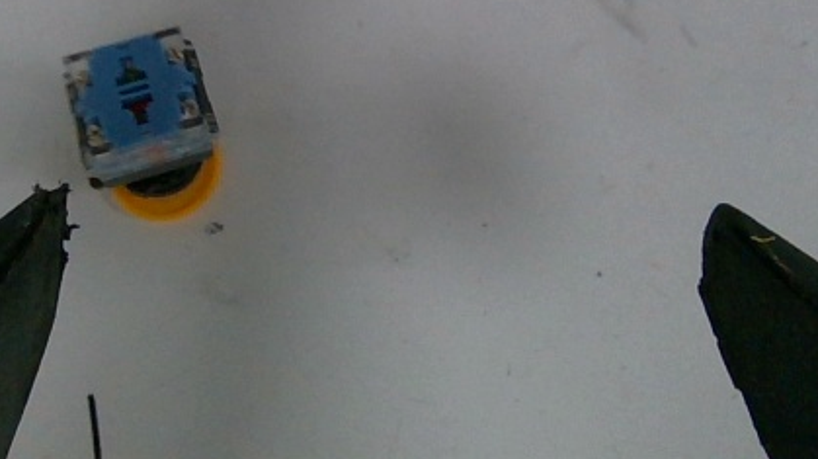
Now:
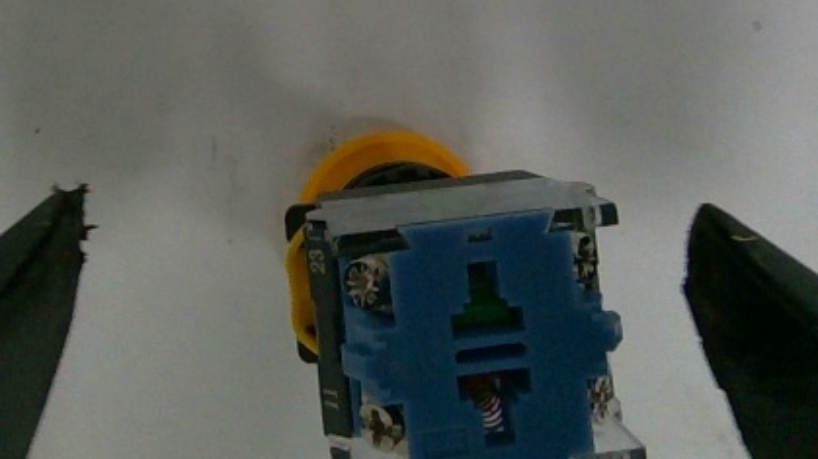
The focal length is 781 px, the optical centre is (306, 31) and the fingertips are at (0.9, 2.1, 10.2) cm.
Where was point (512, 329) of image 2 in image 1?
[142, 78]
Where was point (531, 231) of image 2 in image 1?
[146, 41]
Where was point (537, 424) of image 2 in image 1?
[157, 114]
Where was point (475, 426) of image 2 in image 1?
[130, 118]
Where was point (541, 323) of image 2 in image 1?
[155, 74]
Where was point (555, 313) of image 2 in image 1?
[159, 70]
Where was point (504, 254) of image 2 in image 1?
[135, 51]
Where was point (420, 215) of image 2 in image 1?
[99, 45]
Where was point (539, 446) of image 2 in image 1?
[159, 122]
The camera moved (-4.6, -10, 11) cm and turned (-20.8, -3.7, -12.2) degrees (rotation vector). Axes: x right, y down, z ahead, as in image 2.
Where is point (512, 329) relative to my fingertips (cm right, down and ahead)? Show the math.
Same point in image 1: (142, 78)
Lens distortion: small
Without the rotation = (142, 78) rotated by (20.8, 3.7, 12.2) degrees = (212, -243)
Shift in y = -243 - 329 = -572 px
Pixels from centre = -243 - 31 = -274 px
Depth = (focal length * move down - pixels from centre * move ahead) / shift = (781 * (-10) - (-274) * 11) / (-572) = (-7810 - (-3014)) / (-572) = -4796 / (-572) = 8.4 cm
Right of the camera = (x - centre x) * depth / focal length = (512 - 306) * 8.4 / 781 = 2.2 cm
Down from the camera = (y - centre y) * depth / focal length = (329 - 31) * 8.4 / 781 = 3.2 cm
From the fingertips = (right, down, depth) - fingertips = (2.2, 3.2, 8.4) - (0.9, 2.1, 10.2) = (1.3, 1.1, -1.8) cm
Is that point where the fingertips would close? yes
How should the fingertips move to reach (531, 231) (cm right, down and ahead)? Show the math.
Same point in image 1: (146, 41)
Lens distortion: small
Without the rotation = (146, 41) rotated by (20.8, 3.7, 12.2) degrees = (222, -282)
Shift in y = -282 - 231 = -513 px
Pixels from centre = -282 - 31 = -313 px
Depth = (focal length * move down - pixels from centre * move ahead) / shift = (781 * (-10) - (-313) * 11) / (-513) = (-7810 - (-3443)) / (-513) = -4367 / (-513) = 8.5 cm
Right of the camera = (x - centre x) * depth / focal length = (531 - 306) * 8.5 / 781 = 2.4 cm
Down from the camera = (y - centre y) * depth / focal length = (231 - 31) * 8.5 / 781 = 2.2 cm
From the fingertips = (right, down, depth) - fingertips = (2.4, 2.2, 8.5) - (0.9, 2.1, 10.2) = (1.5, 0.1, -1.7) cm
Is that point where the fingertips would close? yes
